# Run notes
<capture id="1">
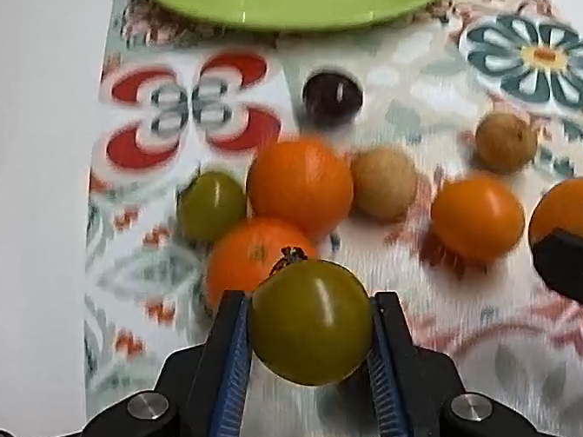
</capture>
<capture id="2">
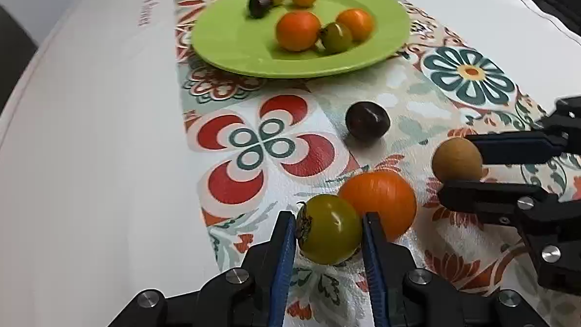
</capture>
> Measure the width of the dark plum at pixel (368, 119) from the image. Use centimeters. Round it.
3
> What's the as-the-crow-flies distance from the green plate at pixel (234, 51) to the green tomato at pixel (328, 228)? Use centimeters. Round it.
19
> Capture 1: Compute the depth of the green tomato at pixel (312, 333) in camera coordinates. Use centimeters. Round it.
11
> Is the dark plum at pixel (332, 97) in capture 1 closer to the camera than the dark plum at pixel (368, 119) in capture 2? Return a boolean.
False
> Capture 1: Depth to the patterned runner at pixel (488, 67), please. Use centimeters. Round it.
28
